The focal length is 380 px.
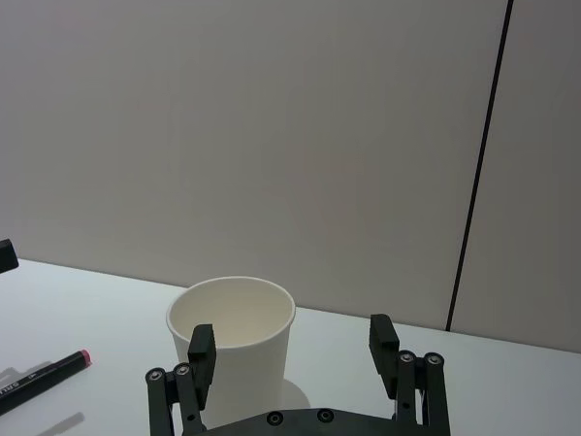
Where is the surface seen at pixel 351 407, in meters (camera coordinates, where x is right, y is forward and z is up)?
(0.052, 0.323, -0.161)

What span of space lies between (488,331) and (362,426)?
36.7 cm

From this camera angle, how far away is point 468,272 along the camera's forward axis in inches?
15.26

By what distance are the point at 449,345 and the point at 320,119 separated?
10.36 inches

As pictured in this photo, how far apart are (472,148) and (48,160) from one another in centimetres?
49.6

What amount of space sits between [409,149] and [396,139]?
0.016 metres

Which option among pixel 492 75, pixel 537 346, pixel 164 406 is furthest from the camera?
pixel 537 346

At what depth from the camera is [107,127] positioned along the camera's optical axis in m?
0.446

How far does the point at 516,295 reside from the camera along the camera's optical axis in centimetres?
38.2

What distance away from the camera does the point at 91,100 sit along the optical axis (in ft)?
1.440

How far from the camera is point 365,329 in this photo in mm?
413

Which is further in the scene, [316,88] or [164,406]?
[316,88]

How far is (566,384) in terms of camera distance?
341mm

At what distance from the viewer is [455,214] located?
0.371 metres

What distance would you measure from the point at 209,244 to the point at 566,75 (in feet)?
1.264

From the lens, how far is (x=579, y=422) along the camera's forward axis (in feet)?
1.003

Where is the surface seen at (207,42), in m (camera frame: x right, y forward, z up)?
(-0.084, 0.381, 0.176)

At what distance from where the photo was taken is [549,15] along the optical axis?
11.80 inches

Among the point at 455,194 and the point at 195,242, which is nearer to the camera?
the point at 455,194

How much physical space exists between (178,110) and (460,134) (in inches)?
11.27

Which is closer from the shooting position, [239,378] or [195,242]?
[239,378]

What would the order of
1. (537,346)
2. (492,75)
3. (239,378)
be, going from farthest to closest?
(537,346) > (492,75) > (239,378)

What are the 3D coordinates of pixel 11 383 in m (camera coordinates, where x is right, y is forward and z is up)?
(-0.257, 0.343, -0.152)
